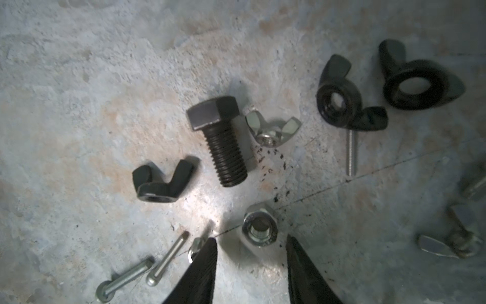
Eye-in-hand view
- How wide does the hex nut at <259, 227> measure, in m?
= 0.019
